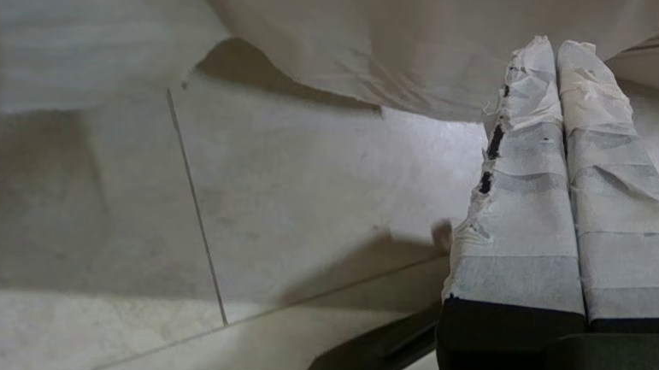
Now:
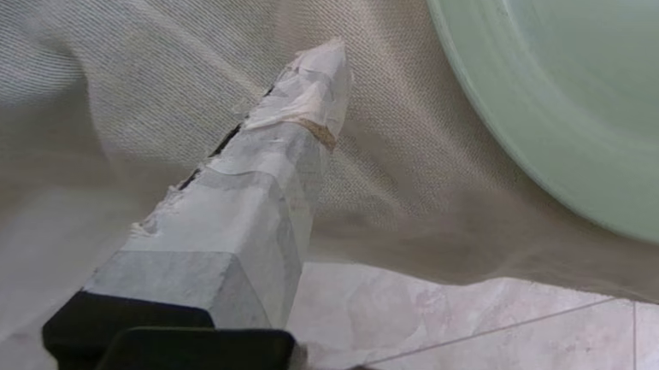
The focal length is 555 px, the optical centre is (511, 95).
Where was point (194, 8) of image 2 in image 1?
out of view
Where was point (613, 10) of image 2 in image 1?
out of view
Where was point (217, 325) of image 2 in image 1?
on the gripper
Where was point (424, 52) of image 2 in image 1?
out of view
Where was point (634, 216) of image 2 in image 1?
out of view
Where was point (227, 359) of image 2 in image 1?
on the gripper
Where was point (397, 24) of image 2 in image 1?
out of view
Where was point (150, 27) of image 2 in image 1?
out of view
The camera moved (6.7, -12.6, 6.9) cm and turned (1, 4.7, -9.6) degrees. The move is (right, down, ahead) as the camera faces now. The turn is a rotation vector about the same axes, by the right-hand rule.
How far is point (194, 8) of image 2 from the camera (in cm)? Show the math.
Match in image 1: out of view, so can't triangulate
Depth by eye ≈ 13.4 cm
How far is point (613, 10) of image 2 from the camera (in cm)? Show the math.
Match in image 1: out of view, so can't triangulate
Depth by eye ≈ 15.4 cm
